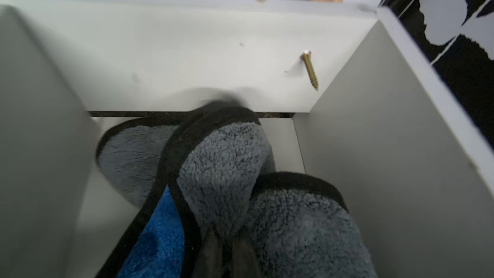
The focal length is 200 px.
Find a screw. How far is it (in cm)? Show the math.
Location: (310, 71)
Edges: (305, 51), (313, 87)
Size in pixels = √((313 − 305)² + (87 − 51)²) = 37 px
Real size ≈ 2.1 cm
Depth = focal length × real size / size in pixels = 200 × 2.1 / 37 = 11.4 cm
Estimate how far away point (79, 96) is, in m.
0.134
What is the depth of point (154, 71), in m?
0.121
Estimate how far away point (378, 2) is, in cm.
39.1
